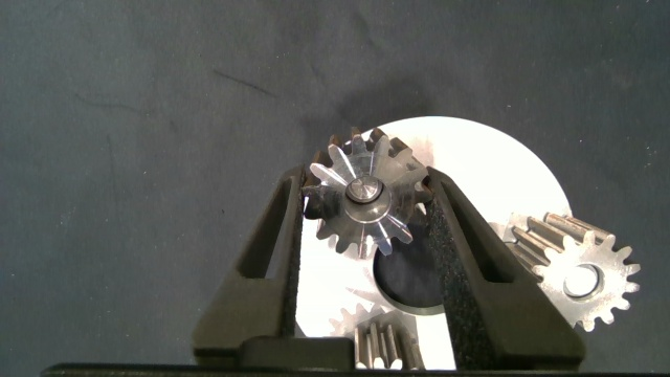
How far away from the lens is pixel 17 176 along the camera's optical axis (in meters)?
0.168

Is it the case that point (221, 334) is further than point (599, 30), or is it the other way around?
point (599, 30)

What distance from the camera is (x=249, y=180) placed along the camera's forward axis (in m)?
0.164

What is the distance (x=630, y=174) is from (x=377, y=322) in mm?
139

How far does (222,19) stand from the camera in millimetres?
151

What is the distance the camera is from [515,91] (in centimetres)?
15.4

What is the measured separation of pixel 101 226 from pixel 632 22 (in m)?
0.266

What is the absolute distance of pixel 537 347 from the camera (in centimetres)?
6.4

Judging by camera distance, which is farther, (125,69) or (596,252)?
(125,69)

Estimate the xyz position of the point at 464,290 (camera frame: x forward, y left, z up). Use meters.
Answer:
(0.082, -0.031, -0.025)

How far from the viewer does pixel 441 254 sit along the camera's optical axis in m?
0.101

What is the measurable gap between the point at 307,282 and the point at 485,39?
13.9cm

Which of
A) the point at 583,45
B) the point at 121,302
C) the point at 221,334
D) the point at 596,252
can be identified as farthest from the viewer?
the point at 121,302

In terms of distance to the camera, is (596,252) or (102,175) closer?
(596,252)

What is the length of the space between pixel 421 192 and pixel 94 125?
0.509ft

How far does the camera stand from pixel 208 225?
0.552 ft

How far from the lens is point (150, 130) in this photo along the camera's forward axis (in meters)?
0.161

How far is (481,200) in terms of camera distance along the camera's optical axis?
0.513 feet

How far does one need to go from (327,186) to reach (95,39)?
134 mm

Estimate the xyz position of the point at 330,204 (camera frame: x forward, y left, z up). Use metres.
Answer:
(0.112, 0.002, -0.005)

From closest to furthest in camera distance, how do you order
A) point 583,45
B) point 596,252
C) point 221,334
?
point 221,334 → point 596,252 → point 583,45

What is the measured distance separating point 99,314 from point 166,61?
0.137 m

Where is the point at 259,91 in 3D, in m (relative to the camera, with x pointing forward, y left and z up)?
(0.156, 0.035, 0.044)
